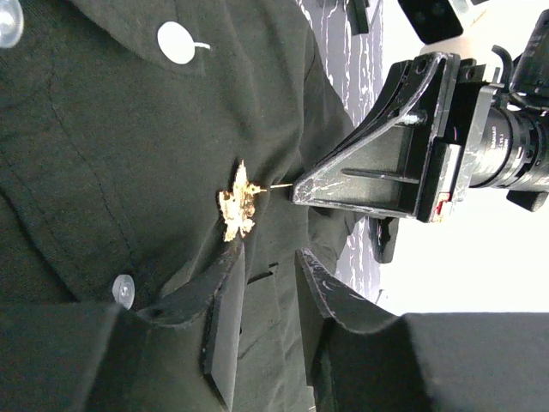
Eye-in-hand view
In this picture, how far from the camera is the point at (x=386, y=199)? Depth: 22.4 centimeters.
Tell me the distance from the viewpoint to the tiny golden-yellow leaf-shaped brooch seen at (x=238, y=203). Roughly 17.5 centimeters.
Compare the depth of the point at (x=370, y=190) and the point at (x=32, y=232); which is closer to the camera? I'd say the point at (x=32, y=232).
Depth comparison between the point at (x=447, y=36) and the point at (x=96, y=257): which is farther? The point at (x=447, y=36), I'd say.
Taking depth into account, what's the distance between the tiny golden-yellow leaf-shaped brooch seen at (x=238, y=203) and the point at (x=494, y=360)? Just about 15.0 centimeters.
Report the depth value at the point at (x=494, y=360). The depth is 3.2 centimeters.
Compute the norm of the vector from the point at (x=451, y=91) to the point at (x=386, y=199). roughly 7.6 centimeters
